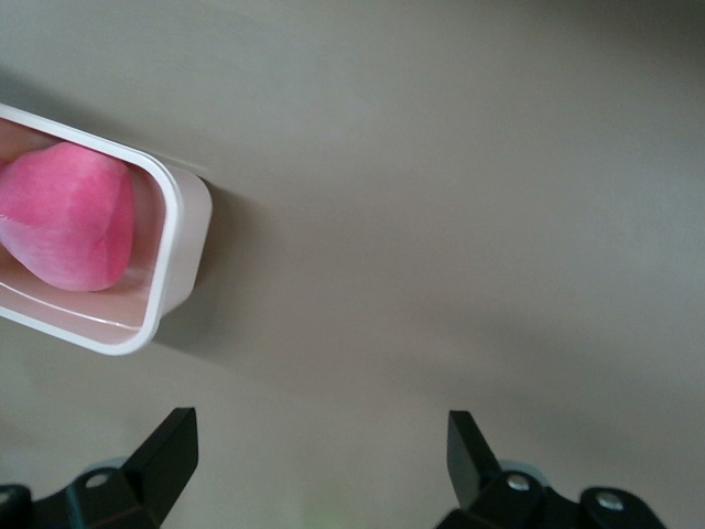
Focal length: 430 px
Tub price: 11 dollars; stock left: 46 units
- What's farther from the viewpoint: the spot at [219, 195] or the spot at [23, 202]?
- the spot at [219, 195]
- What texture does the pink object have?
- Soft and fuzzy, like plush
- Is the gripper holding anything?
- No, there is nothing between its fingers.
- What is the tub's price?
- 11 dollars
- Looking at this photo, what's the depth of the box at [182, 236]?
- 48.5 cm
- How far does the toy at [66, 220] lie from the point of view of this shot?
- 47.7 cm
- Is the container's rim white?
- Yes, the container has a white rim.
